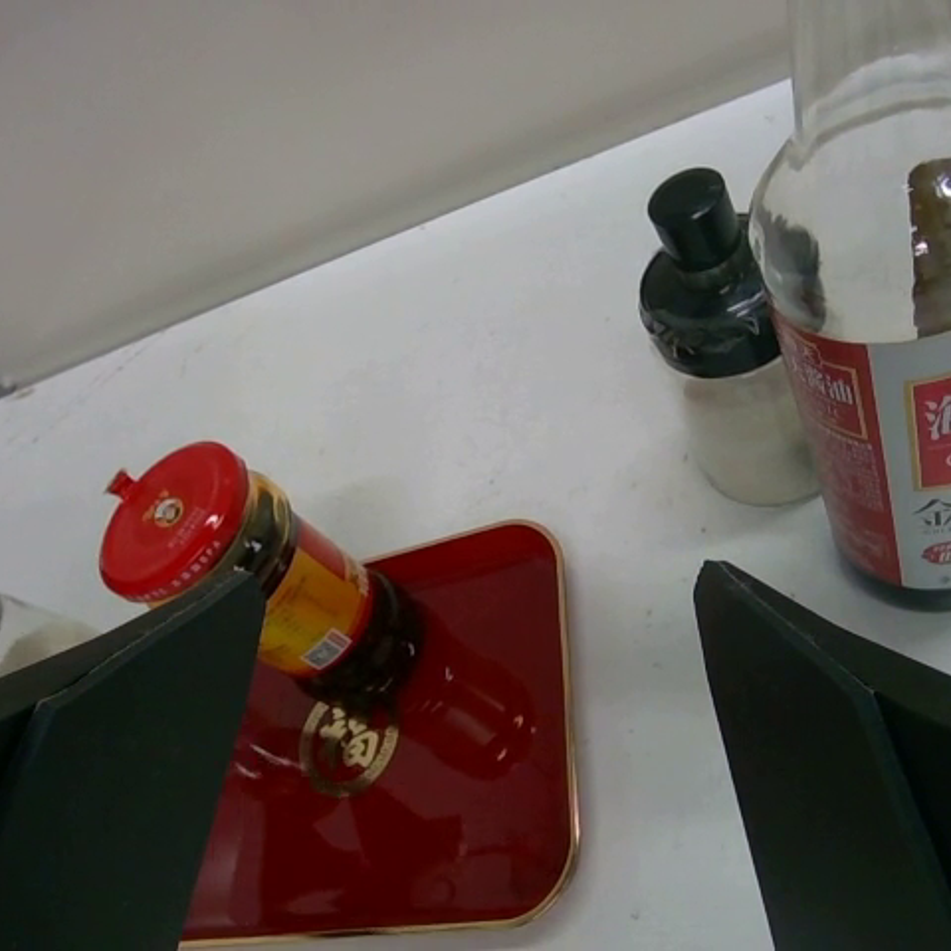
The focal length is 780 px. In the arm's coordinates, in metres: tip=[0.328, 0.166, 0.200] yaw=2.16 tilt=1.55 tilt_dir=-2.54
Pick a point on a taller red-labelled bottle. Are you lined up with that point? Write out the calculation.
Taller red-labelled bottle: at (906, 222)
Where the gripper would land if it went straight down: (725, 819)
Gap right in the picture ≈ 0.096 m
Gap up in the picture ≈ 0.062 m
Picture right, in the arm's axes = (cos(yaw), sin(yaw)) = (cos(2.16), sin(2.16)) = (-0.556, 0.831)
Picture up, in the arm's axes = (-sin(yaw), cos(yaw)) = (-0.831, -0.556)
Move = gap right * picture right + gap up * picture up = 0.096 * (-0.556, 0.831) + 0.062 * (-0.831, -0.556) = (-0.105, 0.045) m
Target = tip + move = (0.328, 0.166) + (-0.105, 0.045) = (0.223, 0.211) m
Distance to move = sqrt((-0.105)^2 + 0.045^2) = 0.114 m
Lined up (within 0.02 m)? 0.114 >= 0.02, so no
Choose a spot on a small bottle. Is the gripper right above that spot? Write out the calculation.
Small bottle: at (704, 302)
Where the gripper would land if it went straight down: (725, 819)
Gap right in the picture ≈ 0.047 m (measured in the arm's xy plane; from this camera angle, the point appears left of the landing spot)
Gap up in the picture ≈ 0.128 m
Picture right, in the arm's axes = (cos(yaw), sin(yaw)) = (cos(2.16), sin(2.16)) = (-0.556, 0.831)
Picture up, in the arm's axes = (-sin(yaw), cos(yaw)) = (-0.831, -0.556)
Move = gap right * picture right + gap up * picture up = 0.047 * (-0.556, 0.831) + 0.128 * (-0.831, -0.556) = (-0.133, -0.032) m
Target = tip + move = (0.328, 0.166) + (-0.133, -0.032) = (0.195, 0.134) m
Distance to move = sqrt((-0.133)^2 + (-0.032)^2) = 0.137 m
Lined up (within 0.02 m)? 0.137 >= 0.02, so no
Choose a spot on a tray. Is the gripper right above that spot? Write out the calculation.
Tray: at (426, 817)
Where the gripper would land if it went straight down: (725, 819)
Gap right in the picture ≈ -0.122 m
Gap up in the picture ≈ 0.015 m
Picture right, in the arm's axes = (cos(yaw), sin(yaw)) = (cos(2.16), sin(2.16)) = (-0.556, 0.831)
Picture up, in the arm's axes = (-sin(yaw), cos(yaw)) = (-0.831, -0.556)
Move = gap right * picture right + gap up * picture up = -0.122 * (-0.556, 0.831) + 0.015 * (-0.831, -0.556) = (0.055, -0.110) m
Target = tip + move = (0.328, 0.166) + (0.055, -0.110) = (0.383, 0.056) m
Distance to move = sqrt(0.055^2 + (-0.110)^2) = 0.123 m
Lined up (within 0.02 m)? 0.123 >= 0.02, so no
